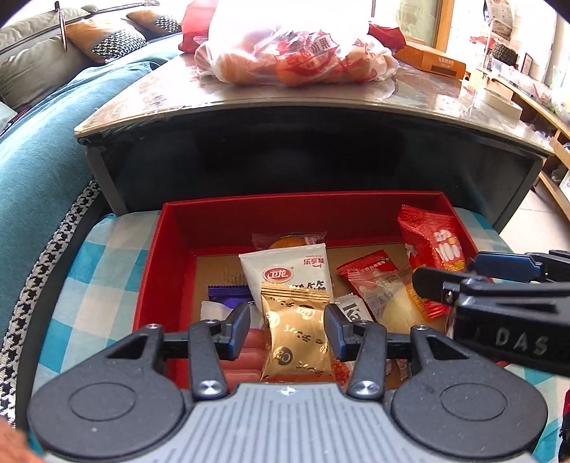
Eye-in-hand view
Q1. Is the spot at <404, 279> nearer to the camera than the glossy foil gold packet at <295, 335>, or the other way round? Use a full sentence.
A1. In the comparison between the glossy foil gold packet at <295, 335> and the spot at <404, 279>, the closer to the camera is the glossy foil gold packet at <295, 335>.

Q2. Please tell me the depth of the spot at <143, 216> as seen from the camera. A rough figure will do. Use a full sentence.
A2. The photo places the spot at <143, 216> at a depth of 304 mm.

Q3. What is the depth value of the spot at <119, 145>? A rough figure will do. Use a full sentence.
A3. From the lens, the spot at <119, 145> is about 220 mm away.

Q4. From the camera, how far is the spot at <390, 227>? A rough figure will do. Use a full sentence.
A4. The photo places the spot at <390, 227> at a depth of 267 mm.

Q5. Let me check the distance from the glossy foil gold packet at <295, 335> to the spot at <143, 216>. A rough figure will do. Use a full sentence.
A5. A straight line from the glossy foil gold packet at <295, 335> to the spot at <143, 216> would be 255 mm long.

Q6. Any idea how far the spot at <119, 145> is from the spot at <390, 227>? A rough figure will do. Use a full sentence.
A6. In the real scene, the spot at <119, 145> and the spot at <390, 227> are separated by 301 mm, point to point.

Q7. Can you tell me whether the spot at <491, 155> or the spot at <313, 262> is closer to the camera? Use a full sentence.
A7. Comparing the spot at <491, 155> with the spot at <313, 262>, the nearer to the camera is the spot at <313, 262>.

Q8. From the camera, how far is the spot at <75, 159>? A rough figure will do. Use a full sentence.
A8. In this image, the depth of the spot at <75, 159> is roughly 246 mm.

